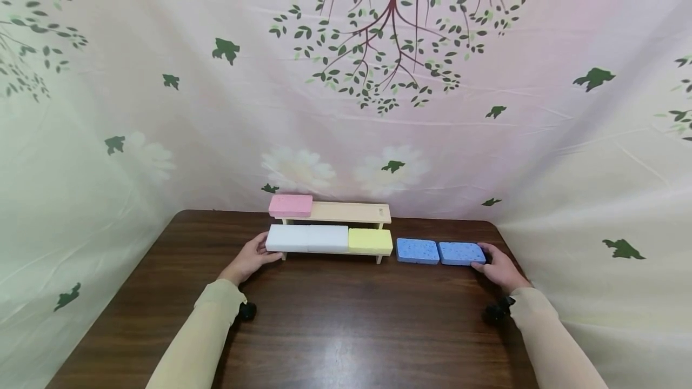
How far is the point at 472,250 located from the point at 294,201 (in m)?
0.498

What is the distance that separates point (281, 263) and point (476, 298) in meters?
0.493

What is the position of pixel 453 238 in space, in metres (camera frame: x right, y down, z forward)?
(0.335, 0.146, 0.747)

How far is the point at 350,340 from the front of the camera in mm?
514

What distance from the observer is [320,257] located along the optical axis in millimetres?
679

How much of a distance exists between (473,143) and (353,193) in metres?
0.310

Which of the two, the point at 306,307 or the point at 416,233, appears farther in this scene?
the point at 416,233

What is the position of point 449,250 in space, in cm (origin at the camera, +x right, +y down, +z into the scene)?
(28.8, 16.8, 66.9)

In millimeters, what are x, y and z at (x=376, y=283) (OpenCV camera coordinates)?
(85, 244, 614)

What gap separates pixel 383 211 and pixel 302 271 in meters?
0.271

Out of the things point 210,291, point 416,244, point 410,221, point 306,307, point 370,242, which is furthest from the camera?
point 410,221

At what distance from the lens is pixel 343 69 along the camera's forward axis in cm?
40.6

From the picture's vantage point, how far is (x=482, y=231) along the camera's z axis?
77.8 centimetres

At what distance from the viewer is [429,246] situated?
0.679 m

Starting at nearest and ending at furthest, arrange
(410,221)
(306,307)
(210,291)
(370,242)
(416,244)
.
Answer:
(210,291) → (306,307) → (370,242) → (416,244) → (410,221)

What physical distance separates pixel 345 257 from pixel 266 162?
1.138 feet

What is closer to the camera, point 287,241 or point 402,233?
point 287,241

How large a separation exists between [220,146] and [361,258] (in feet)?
1.555

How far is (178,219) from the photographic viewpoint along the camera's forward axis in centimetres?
77.5

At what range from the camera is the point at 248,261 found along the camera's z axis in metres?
0.561

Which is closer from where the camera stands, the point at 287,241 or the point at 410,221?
the point at 287,241

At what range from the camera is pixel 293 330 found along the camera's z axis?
1.726ft

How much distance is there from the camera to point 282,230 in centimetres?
62.9
